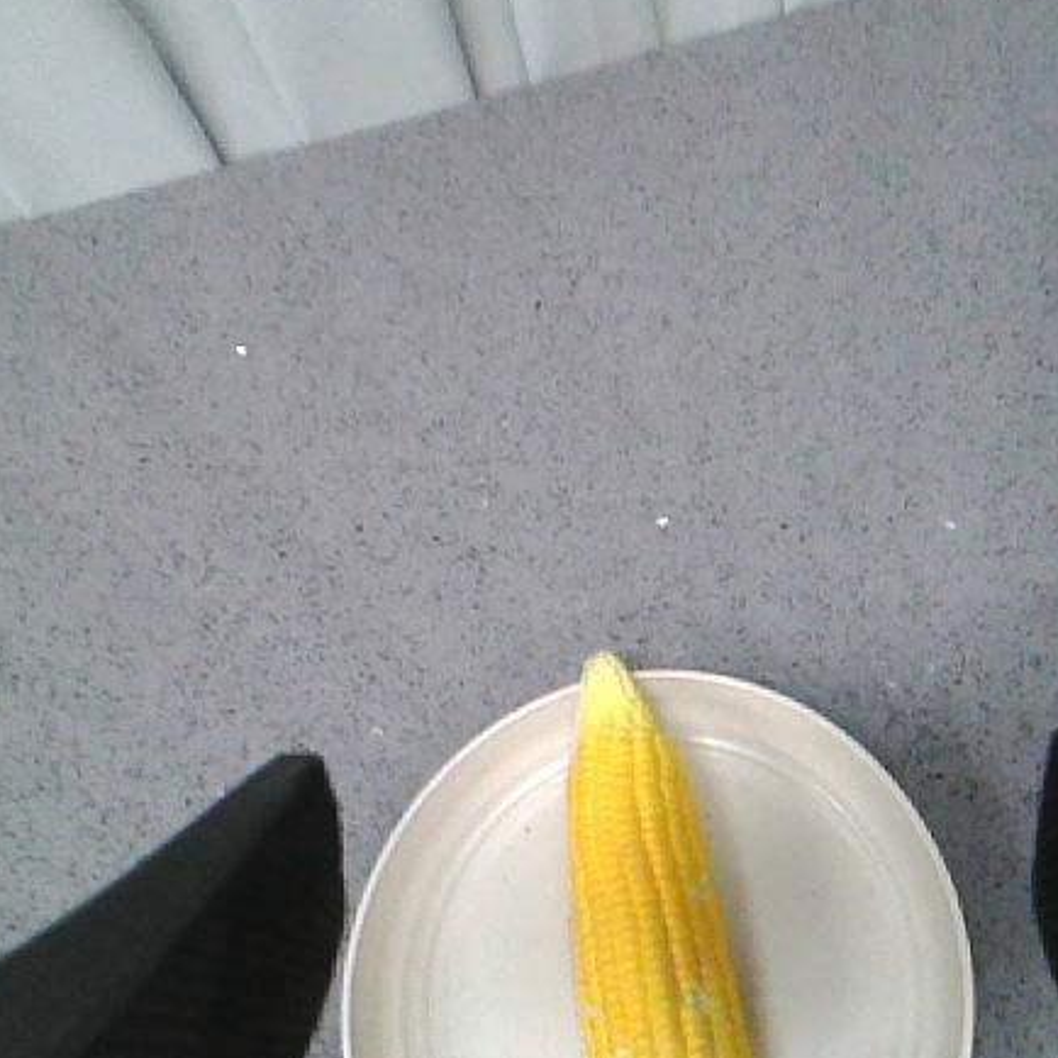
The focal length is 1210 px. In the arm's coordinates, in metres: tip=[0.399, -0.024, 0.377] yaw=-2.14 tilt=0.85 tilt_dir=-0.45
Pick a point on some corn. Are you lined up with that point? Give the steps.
Corn: at (669, 1049)
Where the gripper would land if it went straight down: (778, 1034)
Offset right in the picture ≈ -0.030 m
Offset up in the picture ≈ -0.007 m
Picture right, in the arm's axes = (cos(yaw), sin(yaw)) = (cos(-2.14), sin(-2.14)) = (-0.539, -0.842)
Picture up, in the arm's axes = (-sin(yaw), cos(yaw)) = (0.842, -0.539)
Move = offset right × picture right + offset up × picture up = -0.030 × (-0.539, -0.842) + (-0.007) × (0.842, -0.539) = (0.010, 0.029) m
Target = tip + move = (0.399, -0.024) + (0.010, 0.029) = (0.409, 0.005) m
Length of the move = √(0.010² + 0.029²) = 0.031 m
Lined up (within 0.02 m)? 0.031 ≥ 0.02, so no
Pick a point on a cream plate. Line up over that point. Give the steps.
Cream plate: at (842, 903)
Where the gripper would land if it went straight down: (778, 1034)
Offset right in the picture ≈ 0.022 m
Offset up in the picture ≈ 0.039 m
Picture right, in the arm's axes = (cos(yaw), sin(yaw)) = (cos(-2.14), sin(-2.14)) = (-0.539, -0.842)
Picture up, in the arm's axes = (-sin(yaw), cos(yaw)) = (0.842, -0.539)
Move = offset right × picture right + offset up × picture up = 0.022 × (-0.539, -0.842) + 0.039 × (0.842, -0.539) = (0.021, -0.040) m
Target = tip + move = (0.399, -0.024) + (0.021, -0.040) = (0.420, -0.064) m
Length of the move = √(0.021² + (-0.040)²) = 0.045 m
Lined up before moving (within 0.02 m)? 0.045 ≥ 0.02, so no
